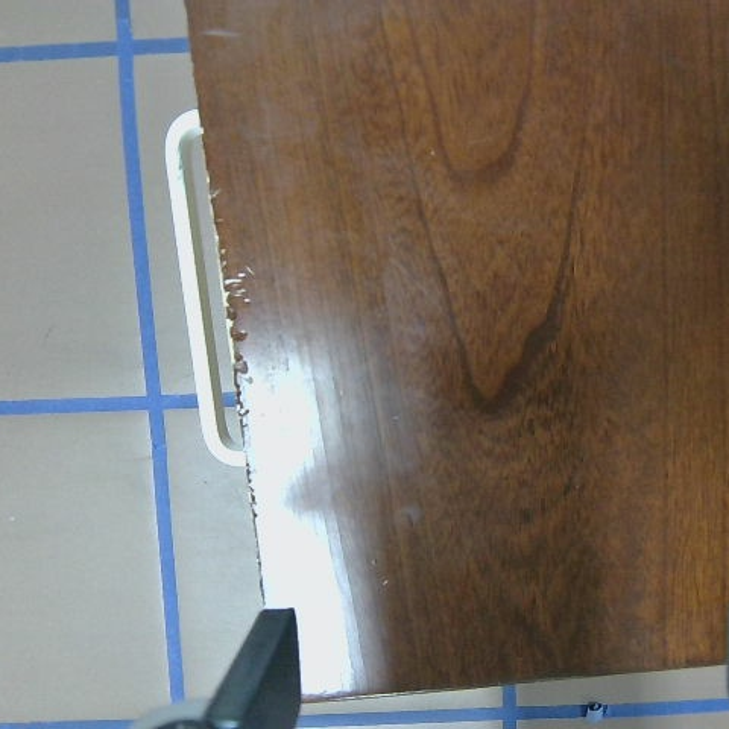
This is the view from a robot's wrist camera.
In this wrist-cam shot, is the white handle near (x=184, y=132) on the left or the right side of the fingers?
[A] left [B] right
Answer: A
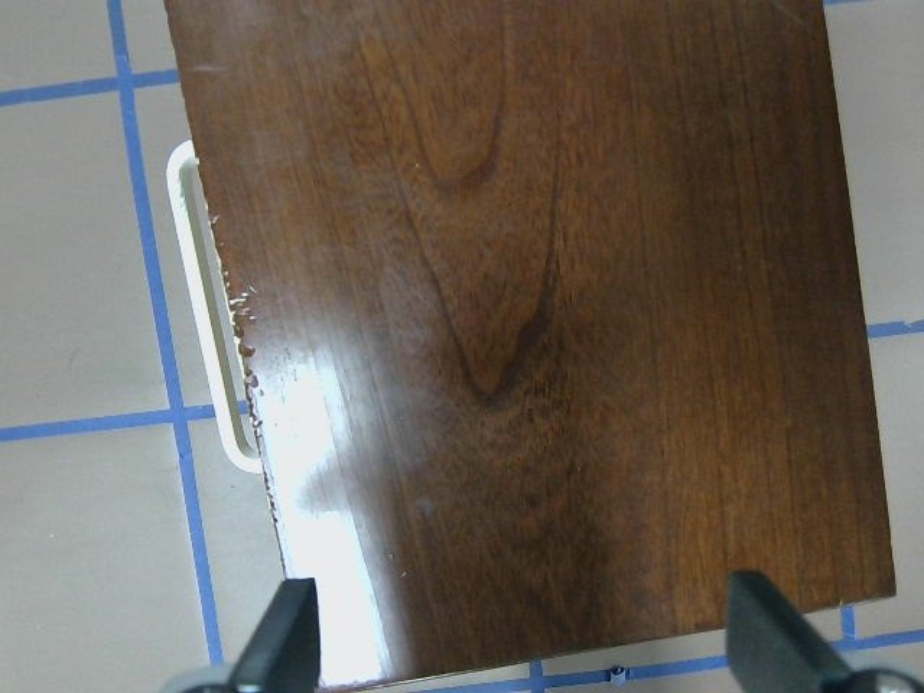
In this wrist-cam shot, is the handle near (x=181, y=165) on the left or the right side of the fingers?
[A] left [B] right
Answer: A
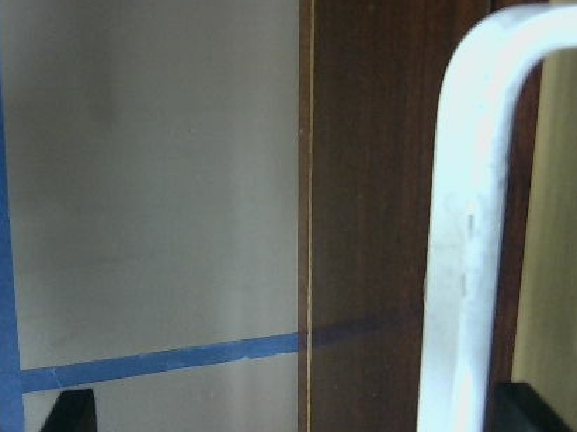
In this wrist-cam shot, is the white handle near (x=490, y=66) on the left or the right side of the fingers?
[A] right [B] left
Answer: A
